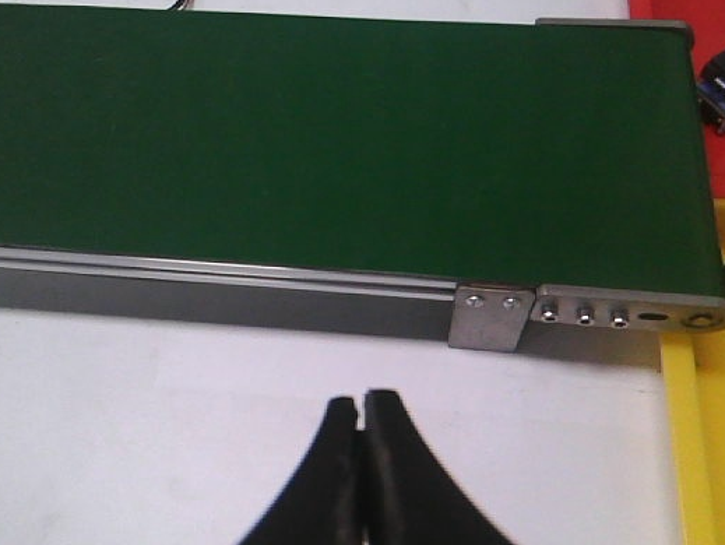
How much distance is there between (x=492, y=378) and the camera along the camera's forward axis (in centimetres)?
34.4

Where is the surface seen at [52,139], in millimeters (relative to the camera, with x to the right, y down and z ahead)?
(-150, -65, 333)

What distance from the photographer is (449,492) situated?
83 mm

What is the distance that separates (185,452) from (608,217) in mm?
224

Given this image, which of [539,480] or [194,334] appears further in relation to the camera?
[194,334]

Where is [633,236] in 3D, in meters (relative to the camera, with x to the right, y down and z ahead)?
(0.116, -0.015, 0.297)

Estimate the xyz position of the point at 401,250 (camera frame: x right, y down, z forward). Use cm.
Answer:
(1.7, -0.9, 29.9)

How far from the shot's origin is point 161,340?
1.183 feet

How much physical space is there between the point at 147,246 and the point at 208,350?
0.247 feet

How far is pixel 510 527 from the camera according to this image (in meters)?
0.312

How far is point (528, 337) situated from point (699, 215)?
0.322 feet

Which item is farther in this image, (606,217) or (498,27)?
(498,27)

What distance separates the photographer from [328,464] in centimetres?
8.9

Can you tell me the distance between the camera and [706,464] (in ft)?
0.966

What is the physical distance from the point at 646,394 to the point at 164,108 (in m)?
0.274

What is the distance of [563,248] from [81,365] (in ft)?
0.805

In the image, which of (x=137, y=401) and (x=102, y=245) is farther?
(x=137, y=401)

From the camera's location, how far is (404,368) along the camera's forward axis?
0.348m

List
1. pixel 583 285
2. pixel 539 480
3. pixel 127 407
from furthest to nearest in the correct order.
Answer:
pixel 127 407 → pixel 539 480 → pixel 583 285

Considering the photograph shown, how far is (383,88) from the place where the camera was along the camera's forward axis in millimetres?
340

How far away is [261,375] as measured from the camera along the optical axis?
35.0 cm

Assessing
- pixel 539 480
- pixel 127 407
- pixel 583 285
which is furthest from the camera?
pixel 127 407

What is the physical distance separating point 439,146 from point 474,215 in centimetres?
4.1
